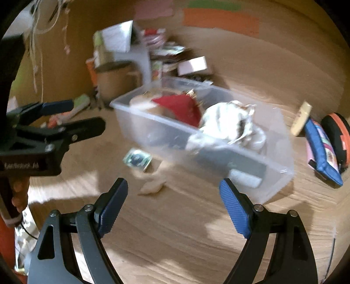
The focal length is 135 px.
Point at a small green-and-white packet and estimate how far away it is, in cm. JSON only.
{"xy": [137, 159], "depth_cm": 18.8}
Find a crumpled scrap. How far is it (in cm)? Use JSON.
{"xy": [153, 185], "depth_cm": 15.7}
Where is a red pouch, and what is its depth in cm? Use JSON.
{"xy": [181, 107], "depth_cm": 17.1}
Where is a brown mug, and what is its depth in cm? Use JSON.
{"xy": [115, 80], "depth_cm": 25.9}
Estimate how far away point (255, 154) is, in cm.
11.1
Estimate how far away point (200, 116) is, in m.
0.203
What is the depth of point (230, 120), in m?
0.157
